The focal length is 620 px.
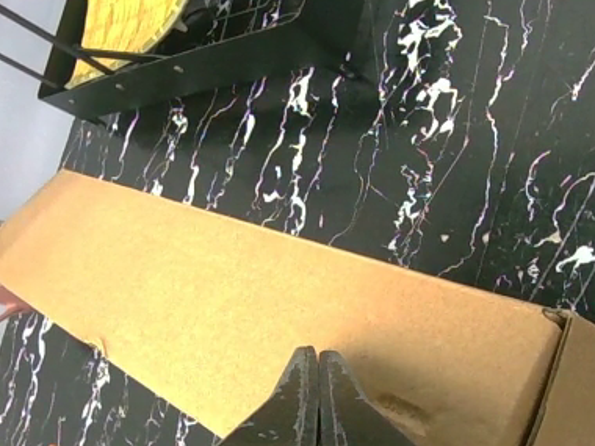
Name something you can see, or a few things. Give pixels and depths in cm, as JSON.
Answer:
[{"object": "paper box", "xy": [274, 302], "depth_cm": 16.9}]

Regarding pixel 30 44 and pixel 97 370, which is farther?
pixel 30 44

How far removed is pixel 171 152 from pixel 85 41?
0.193 metres

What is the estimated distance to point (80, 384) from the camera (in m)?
0.586

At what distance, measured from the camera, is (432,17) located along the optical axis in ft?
1.394

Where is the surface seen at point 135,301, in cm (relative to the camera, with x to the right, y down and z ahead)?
(-5.4, 2.6, 20.6)

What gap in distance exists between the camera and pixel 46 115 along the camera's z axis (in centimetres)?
78.5

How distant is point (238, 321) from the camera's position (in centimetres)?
17.3

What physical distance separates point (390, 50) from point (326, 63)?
46 mm

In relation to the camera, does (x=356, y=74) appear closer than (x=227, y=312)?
No

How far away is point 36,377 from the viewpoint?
2.128 feet

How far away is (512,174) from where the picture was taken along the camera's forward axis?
34.4 centimetres

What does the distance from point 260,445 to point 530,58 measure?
336mm

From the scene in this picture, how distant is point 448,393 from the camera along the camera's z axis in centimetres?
12.5

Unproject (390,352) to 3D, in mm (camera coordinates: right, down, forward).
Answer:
(21, 30, 138)

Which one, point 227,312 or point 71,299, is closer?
point 227,312

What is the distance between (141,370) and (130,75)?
1.355 feet

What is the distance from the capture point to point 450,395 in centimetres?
12.5
